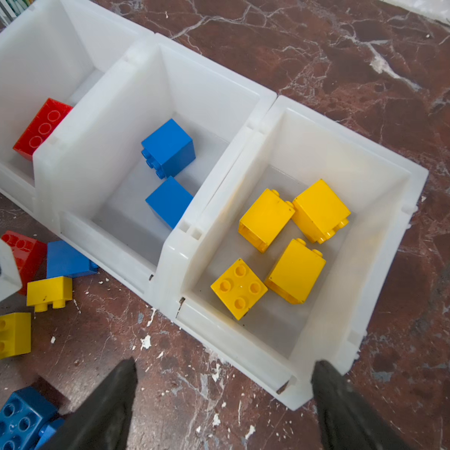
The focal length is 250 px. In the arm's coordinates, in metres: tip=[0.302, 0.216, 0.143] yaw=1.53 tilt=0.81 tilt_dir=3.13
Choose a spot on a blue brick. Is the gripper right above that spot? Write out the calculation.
Blue brick: at (26, 411)
Spot straight below the gripper: (222, 347)
Gap right in the picture ~ -0.151 m
Gap up in the picture ~ -0.043 m
Picture right, in the arm's axes = (cos(yaw), sin(yaw)) = (cos(1.53), sin(1.53)) = (0.041, 0.999)
Picture up, in the arm's axes = (-sin(yaw), cos(yaw)) = (-0.999, 0.041)
Move = gap right * picture right + gap up * picture up = -0.151 * (0.041, 0.999) + (-0.043) * (-0.999, 0.041) = (0.037, -0.153) m
Target = tip + move = (0.302, 0.216) + (0.037, -0.153) = (0.339, 0.063) m
Length of the move = sqrt(0.037**2 + (-0.153)**2) = 0.157 m
Lined up (within 0.02 m)? 0.157 >= 0.02, so no
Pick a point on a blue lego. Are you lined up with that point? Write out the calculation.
Blue lego: at (168, 153)
Spot straight below the gripper: (222, 347)
Gap right in the picture ~ -0.048 m
Gap up in the picture ~ 0.156 m
Picture right, in the arm's axes = (cos(yaw), sin(yaw)) = (cos(1.53), sin(1.53)) = (0.041, 0.999)
Picture up, in the arm's axes = (-sin(yaw), cos(yaw)) = (-0.999, 0.041)
Move = gap right * picture right + gap up * picture up = -0.048 * (0.041, 0.999) + 0.156 * (-0.999, 0.041) = (-0.158, -0.042) m
Target = tip + move = (0.302, 0.216) + (-0.158, -0.042) = (0.144, 0.174) m
Length of the move = sqrt((-0.158)**2 + (-0.042)**2) = 0.163 m
Lined up (within 0.02 m)? 0.163 >= 0.02, so no
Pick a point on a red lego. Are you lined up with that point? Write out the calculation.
Red lego: at (53, 111)
Spot straight below the gripper: (222, 347)
Gap right in the picture ~ -0.176 m
Gap up in the picture ~ 0.214 m
Picture right, in the arm's axes = (cos(yaw), sin(yaw)) = (cos(1.53), sin(1.53)) = (0.041, 0.999)
Picture up, in the arm's axes = (-sin(yaw), cos(yaw)) = (-0.999, 0.041)
Move = gap right * picture right + gap up * picture up = -0.176 * (0.041, 0.999) + 0.214 * (-0.999, 0.041) = (-0.221, -0.167) m
Target = tip + move = (0.302, 0.216) + (-0.221, -0.167) = (0.081, 0.049) m
Length of the move = sqrt((-0.221)**2 + (-0.167)**2) = 0.277 m
Lined up (within 0.02 m)? 0.277 >= 0.02, so no
